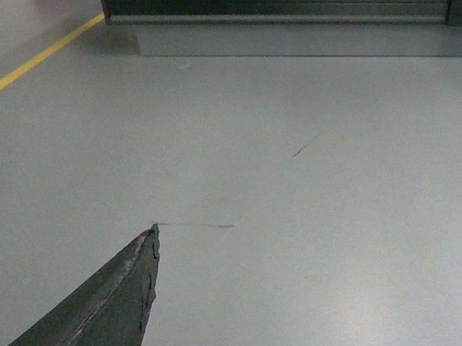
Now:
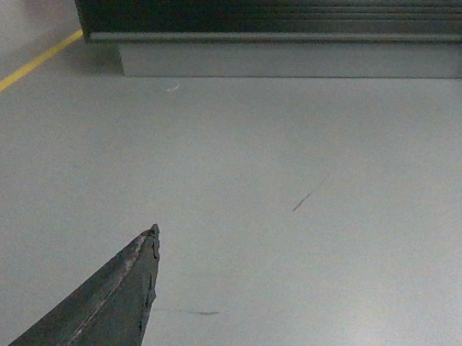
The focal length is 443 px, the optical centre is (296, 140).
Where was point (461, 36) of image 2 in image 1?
[441, 18]
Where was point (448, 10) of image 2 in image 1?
out of view
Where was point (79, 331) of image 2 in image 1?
on the gripper
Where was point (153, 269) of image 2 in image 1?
on the gripper
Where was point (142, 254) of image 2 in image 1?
on the gripper
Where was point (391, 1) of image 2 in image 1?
out of view
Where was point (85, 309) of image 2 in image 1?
on the gripper
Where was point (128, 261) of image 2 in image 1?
on the gripper
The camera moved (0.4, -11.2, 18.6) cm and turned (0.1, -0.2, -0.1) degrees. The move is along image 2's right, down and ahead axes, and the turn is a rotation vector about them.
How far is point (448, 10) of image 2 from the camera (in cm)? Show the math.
Same point in image 1: out of view, so can't triangulate
Depth by eye: about 149.6 cm
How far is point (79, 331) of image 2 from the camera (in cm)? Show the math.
Same point in image 1: it moves with the camera, so can't triangulate
Depth by eye: about 7.0 cm
